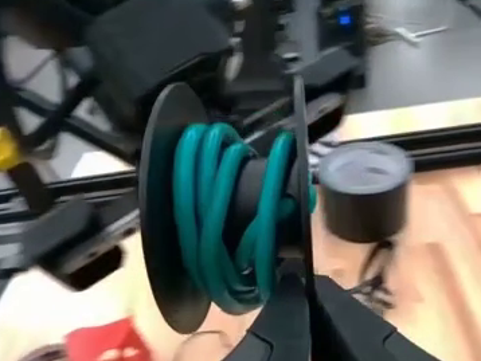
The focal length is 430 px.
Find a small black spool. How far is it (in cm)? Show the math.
Position in the image: (364, 171)
Edge pixels: (365, 142), (365, 242)
Span in the image = 242 − 142 = 100 px
Real span ≈ 12.2 cm
Distance = focal length × real span ÷ span in the image = 430 × 12.2 ÷ 100 = 52.5 cm
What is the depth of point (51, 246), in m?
0.186
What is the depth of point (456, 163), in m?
0.578
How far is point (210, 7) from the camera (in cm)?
17.6
